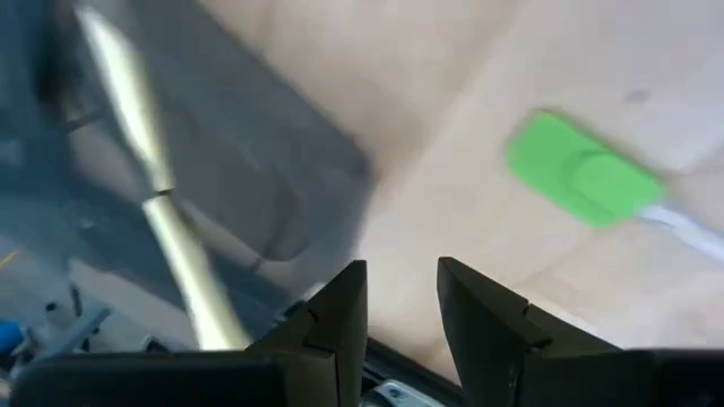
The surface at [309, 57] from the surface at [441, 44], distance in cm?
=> ~6.0cm.
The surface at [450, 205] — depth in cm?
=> ~19.4cm.
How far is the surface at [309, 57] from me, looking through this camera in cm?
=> ~16.6cm.
